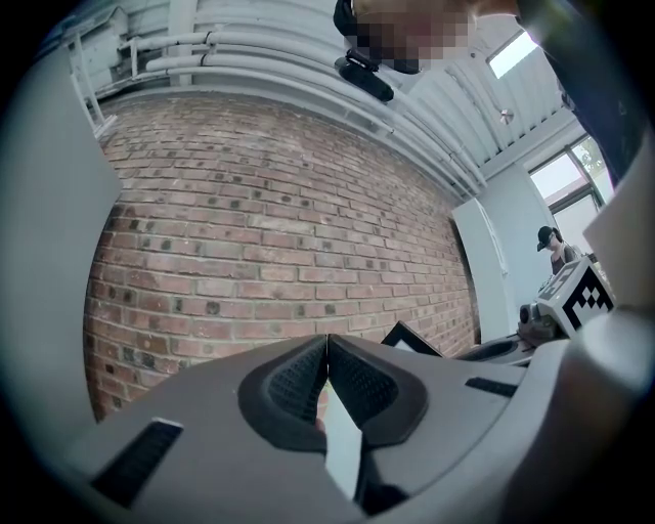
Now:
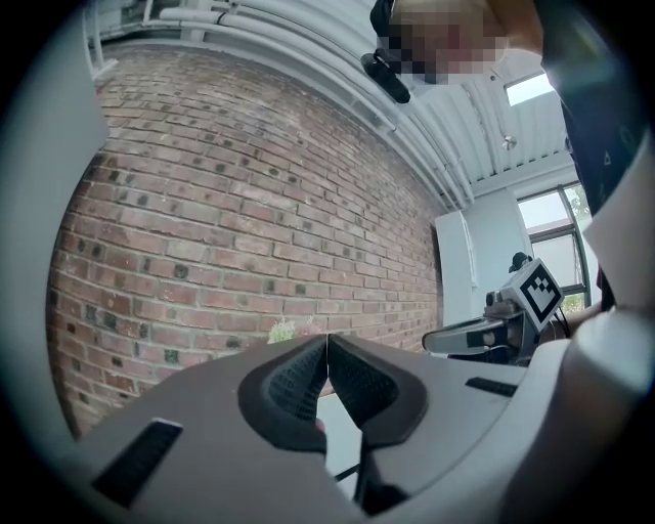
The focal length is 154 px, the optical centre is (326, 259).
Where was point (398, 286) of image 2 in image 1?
[427, 288]
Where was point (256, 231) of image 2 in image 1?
[279, 259]
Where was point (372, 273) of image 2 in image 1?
[398, 281]
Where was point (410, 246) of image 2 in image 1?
[433, 244]
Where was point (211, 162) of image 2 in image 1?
[225, 199]
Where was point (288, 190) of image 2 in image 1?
[302, 214]
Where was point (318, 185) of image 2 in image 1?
[331, 203]
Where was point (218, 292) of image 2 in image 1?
[251, 323]
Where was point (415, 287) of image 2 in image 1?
[444, 286]
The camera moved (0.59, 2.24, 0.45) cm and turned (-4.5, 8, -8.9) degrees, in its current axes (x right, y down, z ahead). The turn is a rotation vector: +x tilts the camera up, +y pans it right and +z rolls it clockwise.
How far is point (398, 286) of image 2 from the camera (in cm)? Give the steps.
Same point in image 1: (427, 288)
Lens distortion: too large to triangulate
Estimated depth ≈ 88.6 cm
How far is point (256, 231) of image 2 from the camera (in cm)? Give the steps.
Same point in image 1: (279, 259)
Lens distortion: small
With the camera's turn undone = (279, 259) rotated by (4.5, -8, 8.9) degrees = (256, 237)
Parallax in y = 237 - 231 = 6 px, too small to triangulate
Estimated depth ≈ 47.4 cm
